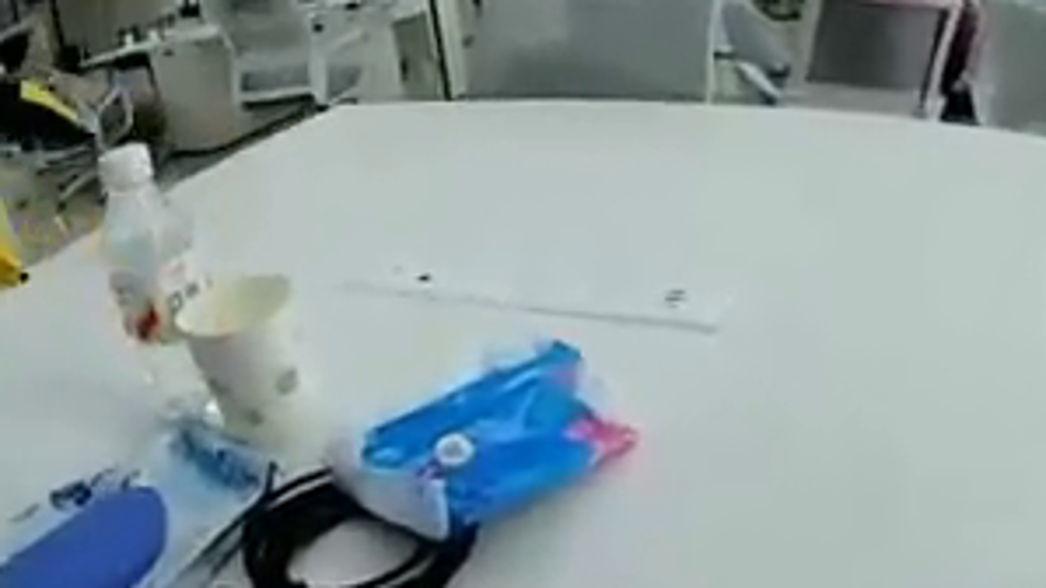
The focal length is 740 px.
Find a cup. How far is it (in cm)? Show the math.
Pixel: (236, 327)
Endpoints: (201, 371), (294, 353)
Span in the image = √((294 − 201)² + (371 − 353)²) = 95 px
Physical span ≈ 5.5 cm
Distance = focal length × physical span / span in the image = 740 × 5.5 / 95 = 42.8 cm
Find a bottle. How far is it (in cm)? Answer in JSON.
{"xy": [152, 257], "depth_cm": 41.8}
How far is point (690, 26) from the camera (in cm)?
105.9
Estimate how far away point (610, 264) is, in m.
0.582
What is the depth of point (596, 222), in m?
0.663
